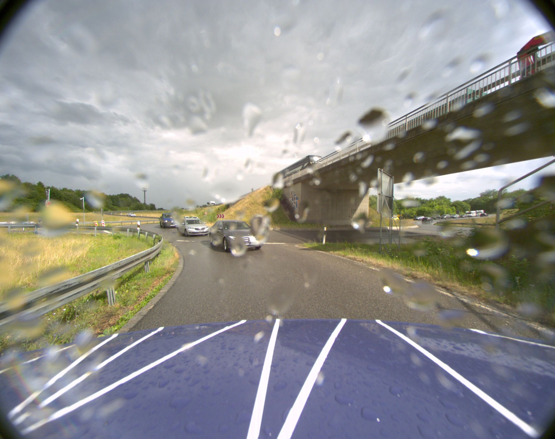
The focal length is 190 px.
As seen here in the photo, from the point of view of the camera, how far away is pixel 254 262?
7.46 metres

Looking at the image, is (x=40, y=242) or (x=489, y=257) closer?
(x=489, y=257)

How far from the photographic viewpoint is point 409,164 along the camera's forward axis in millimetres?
13444

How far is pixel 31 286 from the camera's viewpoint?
5385 millimetres

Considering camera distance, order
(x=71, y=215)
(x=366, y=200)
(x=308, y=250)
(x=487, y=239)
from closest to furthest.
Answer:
(x=487, y=239)
(x=308, y=250)
(x=366, y=200)
(x=71, y=215)

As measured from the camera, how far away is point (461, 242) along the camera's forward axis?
7.58m

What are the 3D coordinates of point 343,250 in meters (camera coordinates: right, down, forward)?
(3.35, 1.50, 10.03)

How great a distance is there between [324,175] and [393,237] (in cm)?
1297

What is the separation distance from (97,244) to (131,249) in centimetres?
527

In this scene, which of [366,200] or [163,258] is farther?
[366,200]

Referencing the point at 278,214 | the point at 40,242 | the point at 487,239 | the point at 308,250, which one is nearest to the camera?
the point at 487,239

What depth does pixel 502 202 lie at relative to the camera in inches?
192

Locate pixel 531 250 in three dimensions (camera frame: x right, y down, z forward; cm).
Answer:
(558, 64, 431)

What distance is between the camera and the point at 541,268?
414cm

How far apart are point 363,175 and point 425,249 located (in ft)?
36.6

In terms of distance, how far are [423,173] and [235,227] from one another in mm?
16540

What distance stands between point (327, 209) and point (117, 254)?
76.3 ft

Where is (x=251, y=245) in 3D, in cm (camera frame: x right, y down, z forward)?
(-128, 112, 902)

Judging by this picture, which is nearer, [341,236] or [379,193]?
[379,193]

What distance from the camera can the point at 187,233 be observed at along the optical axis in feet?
49.9

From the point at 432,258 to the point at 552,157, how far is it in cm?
1490

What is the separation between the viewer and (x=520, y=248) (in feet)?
14.7

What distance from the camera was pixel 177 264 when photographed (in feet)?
24.1
